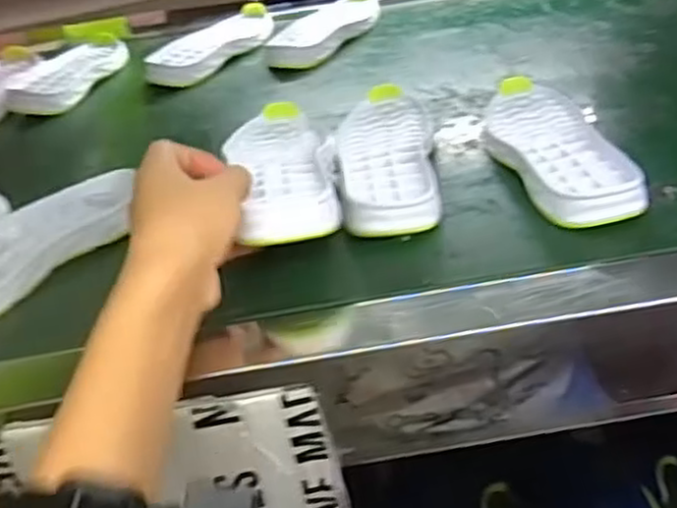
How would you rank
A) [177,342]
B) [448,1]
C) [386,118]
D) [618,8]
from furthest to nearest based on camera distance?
[448,1] → [618,8] → [386,118] → [177,342]

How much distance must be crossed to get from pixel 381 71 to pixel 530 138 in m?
0.24

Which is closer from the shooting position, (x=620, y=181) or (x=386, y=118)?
(x=620, y=181)

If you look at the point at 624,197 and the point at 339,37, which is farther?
the point at 339,37

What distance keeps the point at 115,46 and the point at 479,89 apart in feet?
1.65

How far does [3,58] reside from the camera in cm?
97.8

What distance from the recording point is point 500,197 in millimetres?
524

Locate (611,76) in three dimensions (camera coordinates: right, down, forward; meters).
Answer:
(0.262, -0.170, 0.667)

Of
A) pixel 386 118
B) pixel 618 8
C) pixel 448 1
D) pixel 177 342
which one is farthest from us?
pixel 448 1

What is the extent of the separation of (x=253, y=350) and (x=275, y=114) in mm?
213

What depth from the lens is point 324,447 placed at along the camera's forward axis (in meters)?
0.42

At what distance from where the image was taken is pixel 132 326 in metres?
0.35

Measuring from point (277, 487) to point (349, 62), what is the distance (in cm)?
50.1

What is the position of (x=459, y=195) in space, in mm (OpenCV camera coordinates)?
(89, -43, 523)

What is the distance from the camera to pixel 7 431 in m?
0.42

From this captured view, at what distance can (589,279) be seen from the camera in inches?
16.04

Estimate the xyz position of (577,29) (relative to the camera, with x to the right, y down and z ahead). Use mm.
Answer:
(263, -246, 768)

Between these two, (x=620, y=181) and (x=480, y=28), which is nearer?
(x=620, y=181)

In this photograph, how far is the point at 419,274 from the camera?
47.1 centimetres

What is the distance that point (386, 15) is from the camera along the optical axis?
0.92 metres

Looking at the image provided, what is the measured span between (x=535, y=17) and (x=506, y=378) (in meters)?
0.44

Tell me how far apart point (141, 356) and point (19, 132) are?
1.859 ft

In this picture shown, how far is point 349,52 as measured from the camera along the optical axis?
0.81 m
